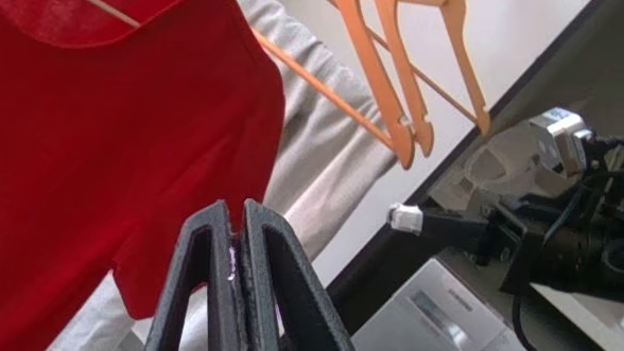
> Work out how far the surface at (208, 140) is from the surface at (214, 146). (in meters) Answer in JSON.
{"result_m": 0.007}
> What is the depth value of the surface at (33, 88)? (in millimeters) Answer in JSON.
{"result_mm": 463}
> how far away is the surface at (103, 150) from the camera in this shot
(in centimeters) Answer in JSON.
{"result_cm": 50.6}
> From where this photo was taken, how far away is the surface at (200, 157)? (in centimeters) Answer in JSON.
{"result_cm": 53.6}
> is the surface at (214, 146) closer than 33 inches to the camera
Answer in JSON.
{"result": true}
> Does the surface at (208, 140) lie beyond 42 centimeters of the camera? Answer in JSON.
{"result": true}
